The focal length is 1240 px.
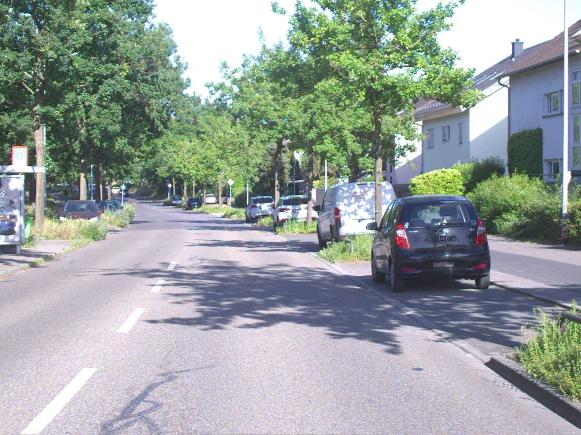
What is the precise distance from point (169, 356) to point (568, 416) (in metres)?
4.37

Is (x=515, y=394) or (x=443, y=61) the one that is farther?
(x=443, y=61)

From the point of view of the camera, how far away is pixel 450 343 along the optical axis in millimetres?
13255

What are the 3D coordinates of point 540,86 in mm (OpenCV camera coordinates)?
(11281, -5893, 56192)

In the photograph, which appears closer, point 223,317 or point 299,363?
point 299,363

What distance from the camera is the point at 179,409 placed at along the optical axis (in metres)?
8.94

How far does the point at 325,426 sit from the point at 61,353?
4389 mm

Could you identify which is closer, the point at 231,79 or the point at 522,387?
the point at 522,387

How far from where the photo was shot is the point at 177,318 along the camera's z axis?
1549cm

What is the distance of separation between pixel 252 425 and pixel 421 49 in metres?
22.6

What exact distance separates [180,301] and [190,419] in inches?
373

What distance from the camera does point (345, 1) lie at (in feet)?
100

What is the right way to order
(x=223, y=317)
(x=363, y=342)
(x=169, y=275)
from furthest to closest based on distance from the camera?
(x=169, y=275)
(x=223, y=317)
(x=363, y=342)

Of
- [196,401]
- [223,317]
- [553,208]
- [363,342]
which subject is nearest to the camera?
[196,401]

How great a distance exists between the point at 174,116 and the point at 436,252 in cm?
4659

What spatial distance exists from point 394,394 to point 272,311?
7.20 meters

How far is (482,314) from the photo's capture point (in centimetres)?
1617

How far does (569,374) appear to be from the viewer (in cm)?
951

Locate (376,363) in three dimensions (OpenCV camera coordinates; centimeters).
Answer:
(79, 134, 1150)

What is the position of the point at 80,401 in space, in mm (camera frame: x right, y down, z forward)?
(-1566, 1364, 9279)

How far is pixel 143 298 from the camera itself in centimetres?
1848

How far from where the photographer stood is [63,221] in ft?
164

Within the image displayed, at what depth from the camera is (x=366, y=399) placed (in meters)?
9.40
